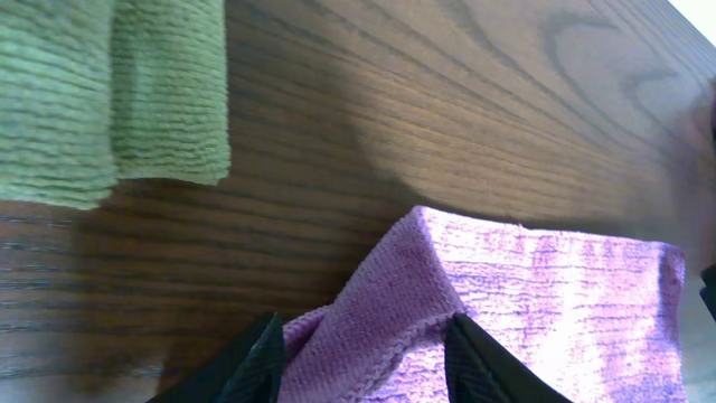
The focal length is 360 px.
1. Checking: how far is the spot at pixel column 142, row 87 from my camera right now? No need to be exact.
8 cm
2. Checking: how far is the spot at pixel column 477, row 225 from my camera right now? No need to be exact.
17 cm
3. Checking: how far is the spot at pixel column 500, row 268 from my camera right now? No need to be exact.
17 cm
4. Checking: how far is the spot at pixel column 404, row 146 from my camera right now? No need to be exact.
15 cm
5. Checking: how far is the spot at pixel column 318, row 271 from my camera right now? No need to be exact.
13 cm
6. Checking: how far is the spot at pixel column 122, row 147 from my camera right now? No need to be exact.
8 cm
